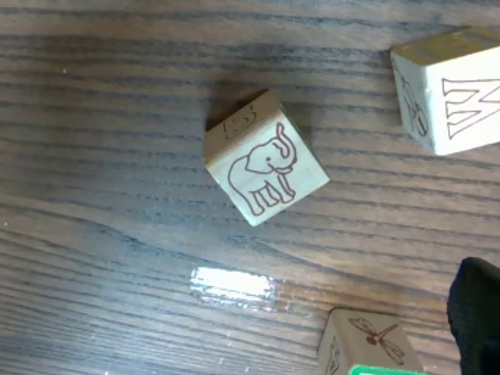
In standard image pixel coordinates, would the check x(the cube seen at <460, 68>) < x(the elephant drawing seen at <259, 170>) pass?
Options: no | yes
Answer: no
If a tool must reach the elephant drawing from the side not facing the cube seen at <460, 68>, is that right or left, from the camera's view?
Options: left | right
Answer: left
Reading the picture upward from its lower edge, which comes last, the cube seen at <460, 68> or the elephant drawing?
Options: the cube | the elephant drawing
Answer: the cube
